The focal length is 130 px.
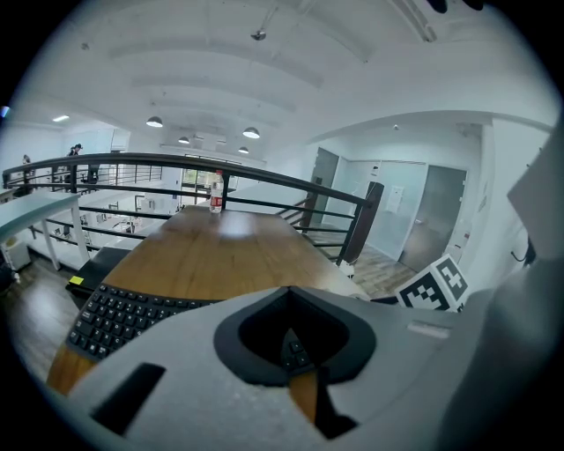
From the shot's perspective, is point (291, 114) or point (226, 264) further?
point (291, 114)

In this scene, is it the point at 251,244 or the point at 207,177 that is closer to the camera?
the point at 251,244

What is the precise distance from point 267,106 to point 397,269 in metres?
5.819

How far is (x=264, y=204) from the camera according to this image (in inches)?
40.26

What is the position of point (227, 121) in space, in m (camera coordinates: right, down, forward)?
(-2.357, -4.301, 4.439)

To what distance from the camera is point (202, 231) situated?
44.6cm

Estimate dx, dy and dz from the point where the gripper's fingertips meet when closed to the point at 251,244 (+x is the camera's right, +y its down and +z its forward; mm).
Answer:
(-122, 15, 339)

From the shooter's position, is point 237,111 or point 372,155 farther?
point 237,111

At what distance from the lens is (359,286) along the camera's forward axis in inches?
58.27

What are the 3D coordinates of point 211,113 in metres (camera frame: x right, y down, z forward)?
(-2.839, -4.310, 3.837)

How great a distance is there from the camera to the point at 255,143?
6.257 metres

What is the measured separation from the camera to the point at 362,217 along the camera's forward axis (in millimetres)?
1605

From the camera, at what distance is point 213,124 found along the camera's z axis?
4.633 metres

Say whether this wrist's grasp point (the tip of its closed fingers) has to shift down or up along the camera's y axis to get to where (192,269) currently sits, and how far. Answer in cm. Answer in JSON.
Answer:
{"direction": "down", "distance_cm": 4.9}

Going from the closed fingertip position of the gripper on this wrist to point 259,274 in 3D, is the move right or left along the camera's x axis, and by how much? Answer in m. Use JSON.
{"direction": "left", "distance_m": 0.069}

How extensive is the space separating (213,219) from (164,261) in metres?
0.355

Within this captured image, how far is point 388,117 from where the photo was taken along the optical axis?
1138 millimetres

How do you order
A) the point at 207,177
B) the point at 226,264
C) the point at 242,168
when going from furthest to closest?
the point at 207,177
the point at 242,168
the point at 226,264

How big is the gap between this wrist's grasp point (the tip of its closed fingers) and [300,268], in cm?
27.6

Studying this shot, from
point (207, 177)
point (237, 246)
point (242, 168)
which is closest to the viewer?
point (237, 246)

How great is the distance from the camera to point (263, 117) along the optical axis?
4.172m

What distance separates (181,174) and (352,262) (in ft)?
29.001

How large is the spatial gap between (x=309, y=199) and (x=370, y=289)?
2037 mm

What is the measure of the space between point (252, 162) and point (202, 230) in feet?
25.152

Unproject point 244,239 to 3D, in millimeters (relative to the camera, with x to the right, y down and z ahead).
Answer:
(-147, 53, 471)

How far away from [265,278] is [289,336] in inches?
6.25

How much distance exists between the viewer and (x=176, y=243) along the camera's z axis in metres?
0.329
